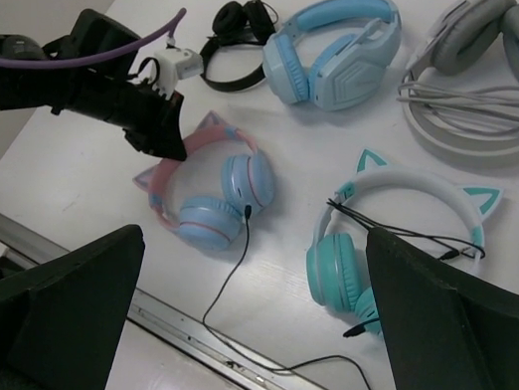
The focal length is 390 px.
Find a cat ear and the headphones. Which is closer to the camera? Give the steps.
Cat ear: at (485, 196), depth ≈ 43.0 cm
Headphones: at (344, 76), depth ≈ 50.5 cm
Compare the depths: 43.0 < 50.5
Answer: cat ear
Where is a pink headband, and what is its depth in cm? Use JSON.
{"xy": [210, 135], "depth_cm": 62.3}
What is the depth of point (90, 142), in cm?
73.2
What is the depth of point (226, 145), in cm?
61.8
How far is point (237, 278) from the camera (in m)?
0.51
